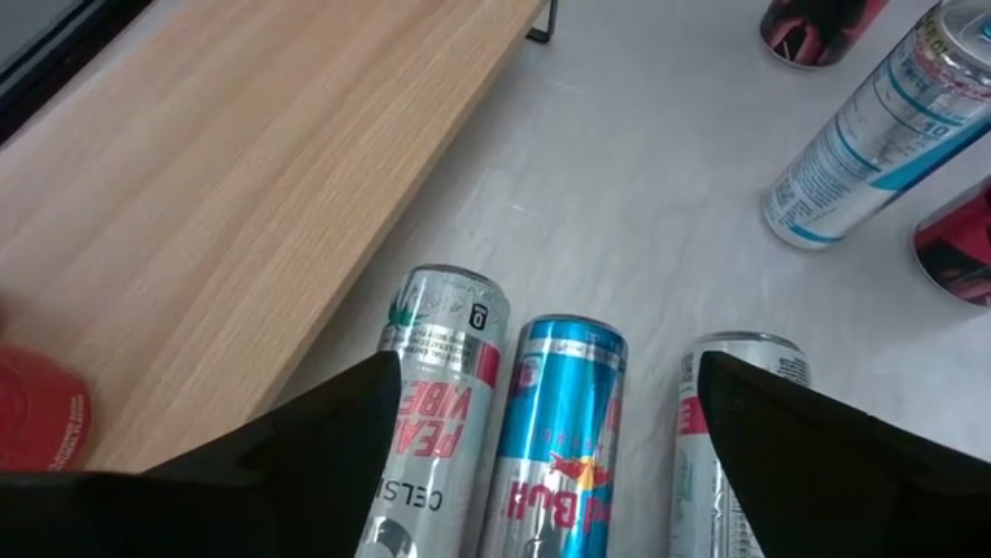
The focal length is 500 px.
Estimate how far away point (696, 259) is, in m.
0.30
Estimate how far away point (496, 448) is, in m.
0.22
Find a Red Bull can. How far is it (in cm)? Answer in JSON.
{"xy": [548, 510], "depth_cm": 19.2}
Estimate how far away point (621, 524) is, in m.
0.24
